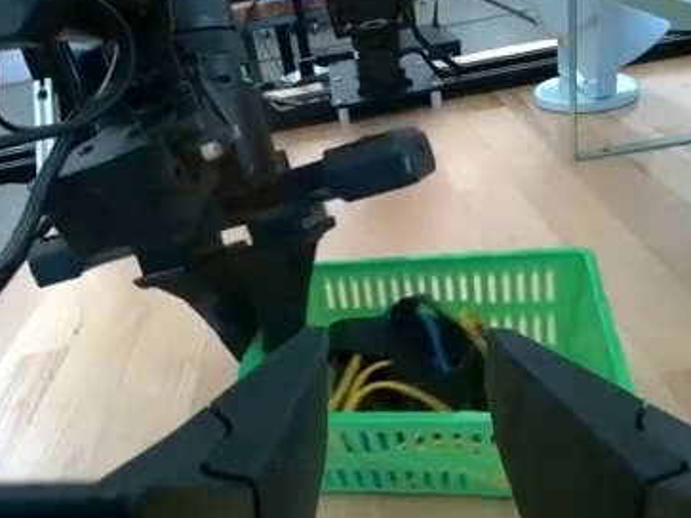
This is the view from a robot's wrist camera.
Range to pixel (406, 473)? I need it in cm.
24.9

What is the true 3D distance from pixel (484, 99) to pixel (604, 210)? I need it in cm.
29.9

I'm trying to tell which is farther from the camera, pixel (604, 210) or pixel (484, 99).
pixel (484, 99)

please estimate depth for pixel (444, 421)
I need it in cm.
22.3

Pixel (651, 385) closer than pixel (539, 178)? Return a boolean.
true

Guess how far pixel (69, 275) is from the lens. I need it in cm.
27.3

